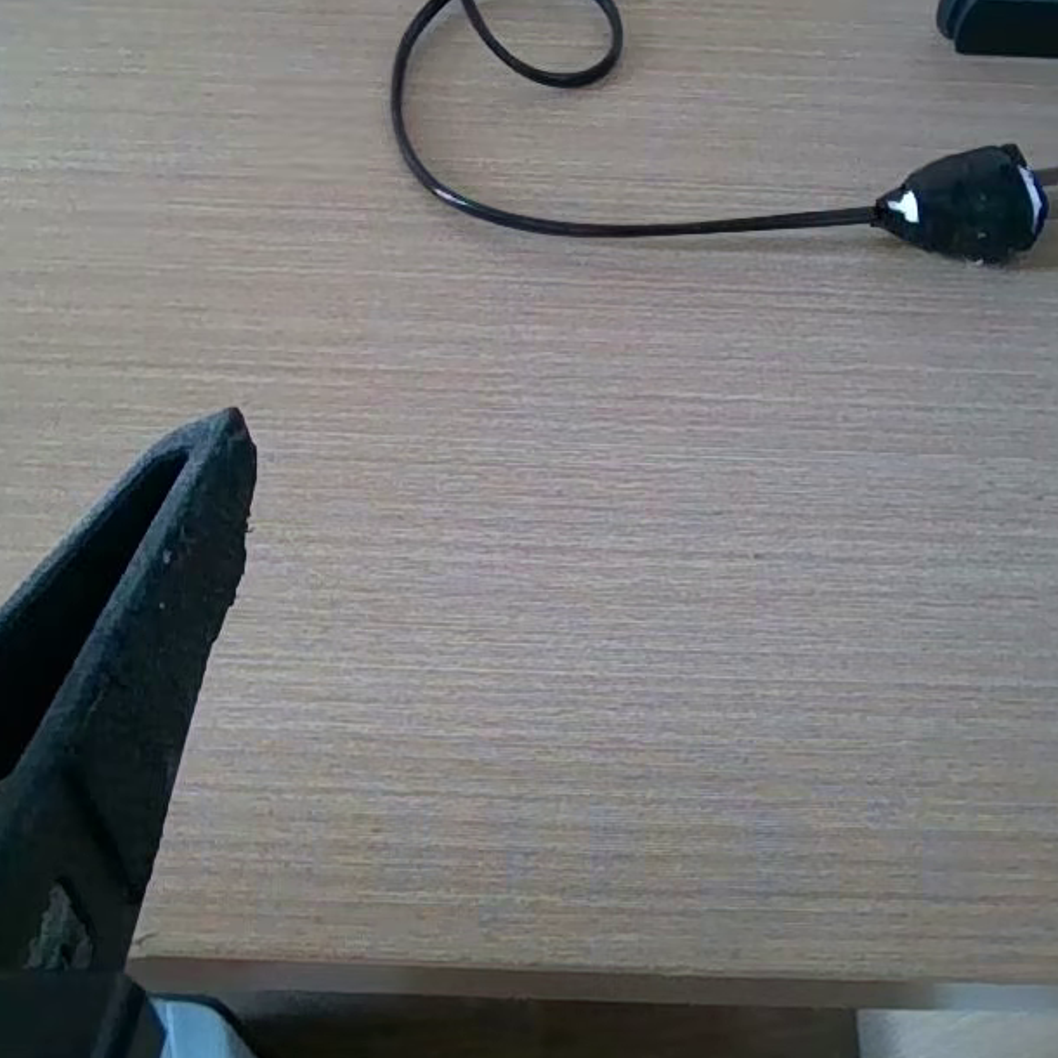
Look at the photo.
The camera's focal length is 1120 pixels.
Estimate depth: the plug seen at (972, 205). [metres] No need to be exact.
Roughly 0.35 m.
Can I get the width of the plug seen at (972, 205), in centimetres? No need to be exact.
I'd say 4 cm.
